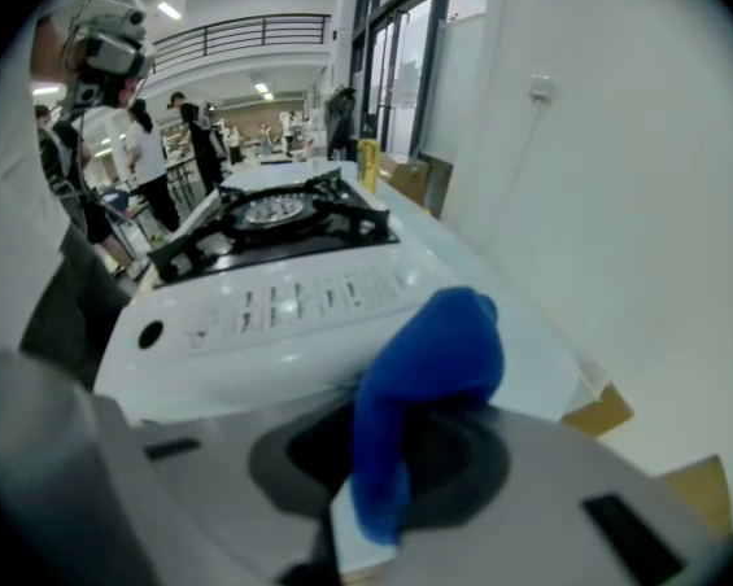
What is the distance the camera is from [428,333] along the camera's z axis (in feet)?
0.250

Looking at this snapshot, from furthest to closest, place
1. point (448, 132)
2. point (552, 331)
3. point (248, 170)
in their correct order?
point (448, 132)
point (248, 170)
point (552, 331)

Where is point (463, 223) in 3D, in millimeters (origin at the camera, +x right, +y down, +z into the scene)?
(538, -389, 971)

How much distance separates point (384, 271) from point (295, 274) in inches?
2.33

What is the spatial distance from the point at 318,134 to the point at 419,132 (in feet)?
5.126

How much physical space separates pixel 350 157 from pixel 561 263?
138.74 inches

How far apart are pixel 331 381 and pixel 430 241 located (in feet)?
1.053

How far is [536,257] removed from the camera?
2.037ft

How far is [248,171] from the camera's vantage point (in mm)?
736

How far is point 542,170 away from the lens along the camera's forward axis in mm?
490

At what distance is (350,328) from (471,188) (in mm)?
1091

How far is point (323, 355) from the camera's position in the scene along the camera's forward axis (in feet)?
0.285

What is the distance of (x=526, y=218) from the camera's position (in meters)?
0.625

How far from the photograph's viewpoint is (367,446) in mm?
81

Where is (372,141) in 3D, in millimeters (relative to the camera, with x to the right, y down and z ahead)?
(10, -347, 379)

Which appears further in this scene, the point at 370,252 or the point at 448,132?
the point at 448,132

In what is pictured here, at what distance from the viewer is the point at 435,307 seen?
81 mm

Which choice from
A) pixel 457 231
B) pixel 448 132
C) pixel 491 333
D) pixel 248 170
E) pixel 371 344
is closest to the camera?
pixel 491 333

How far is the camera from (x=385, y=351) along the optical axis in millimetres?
85

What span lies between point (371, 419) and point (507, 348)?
0.654 ft

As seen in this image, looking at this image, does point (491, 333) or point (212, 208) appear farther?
point (212, 208)

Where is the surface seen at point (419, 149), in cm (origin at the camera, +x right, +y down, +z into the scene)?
(50.5, -141.9, 161.4)

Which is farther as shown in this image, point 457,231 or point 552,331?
point 457,231
